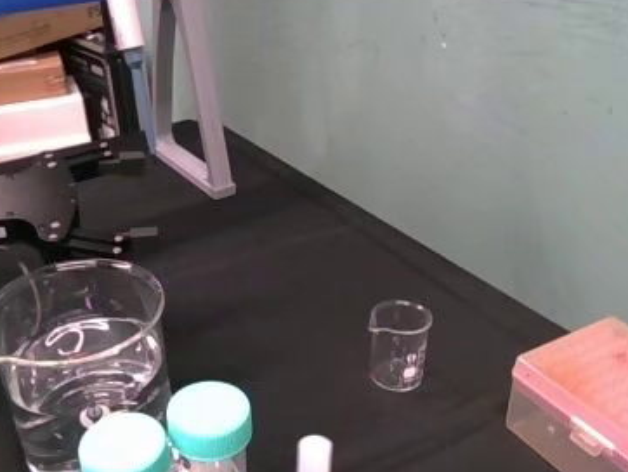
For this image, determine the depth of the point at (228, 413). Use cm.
It's roughly 26.8 cm from the lens.

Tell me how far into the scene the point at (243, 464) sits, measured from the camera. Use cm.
Roughly 27.8 cm.

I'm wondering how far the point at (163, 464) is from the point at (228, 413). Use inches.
It's about 1.3 in.

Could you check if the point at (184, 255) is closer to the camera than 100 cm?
Yes.

